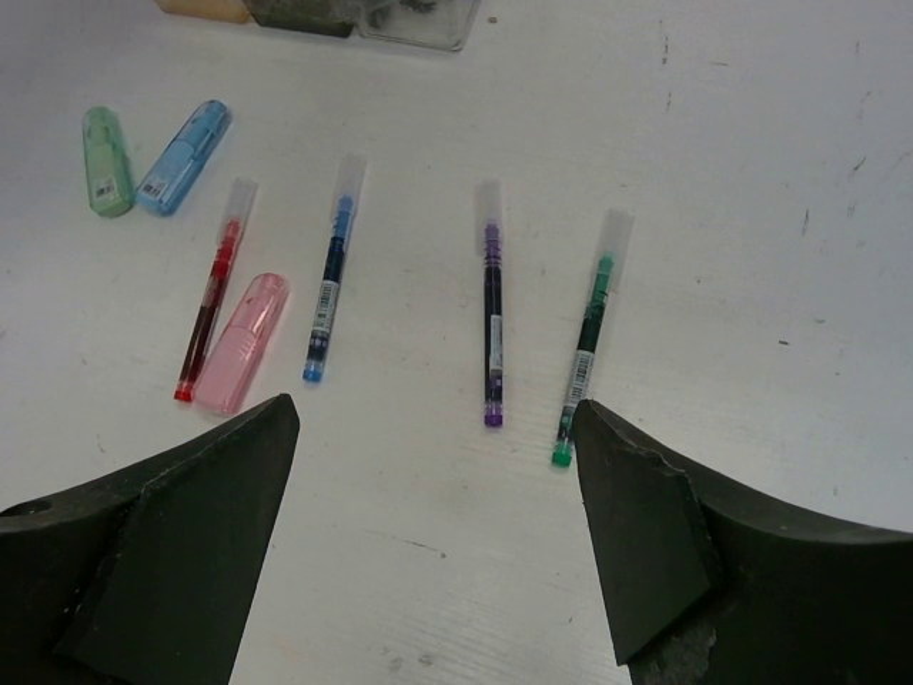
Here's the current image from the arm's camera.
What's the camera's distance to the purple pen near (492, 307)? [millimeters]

301

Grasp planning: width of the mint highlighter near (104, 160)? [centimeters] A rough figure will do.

3

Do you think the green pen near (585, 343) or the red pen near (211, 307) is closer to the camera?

green pen

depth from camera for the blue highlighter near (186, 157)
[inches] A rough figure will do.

14

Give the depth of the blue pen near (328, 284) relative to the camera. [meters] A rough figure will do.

0.32

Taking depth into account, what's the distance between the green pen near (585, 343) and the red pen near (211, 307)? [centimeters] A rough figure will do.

22

